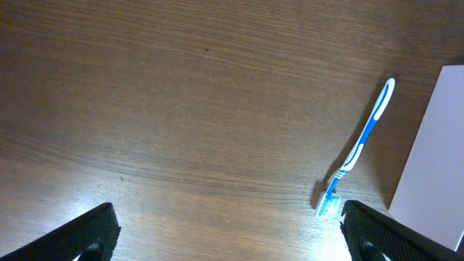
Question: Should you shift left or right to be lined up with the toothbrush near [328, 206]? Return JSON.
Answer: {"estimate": "right"}

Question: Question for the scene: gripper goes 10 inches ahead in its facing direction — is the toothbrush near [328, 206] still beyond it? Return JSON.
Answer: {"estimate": false}

